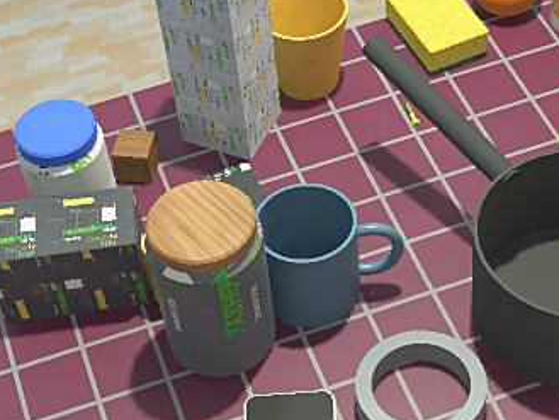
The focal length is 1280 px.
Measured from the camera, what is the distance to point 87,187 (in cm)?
106.6

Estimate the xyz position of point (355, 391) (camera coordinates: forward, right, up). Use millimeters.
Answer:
(974, 58, -139)

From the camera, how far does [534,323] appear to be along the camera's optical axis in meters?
0.94

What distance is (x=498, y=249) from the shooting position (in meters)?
1.08

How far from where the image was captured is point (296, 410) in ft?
3.23

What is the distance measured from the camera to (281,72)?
1204mm

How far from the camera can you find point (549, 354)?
960mm

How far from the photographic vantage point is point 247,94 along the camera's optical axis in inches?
44.40

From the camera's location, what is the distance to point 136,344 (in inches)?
41.38

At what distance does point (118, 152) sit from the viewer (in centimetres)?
115.3
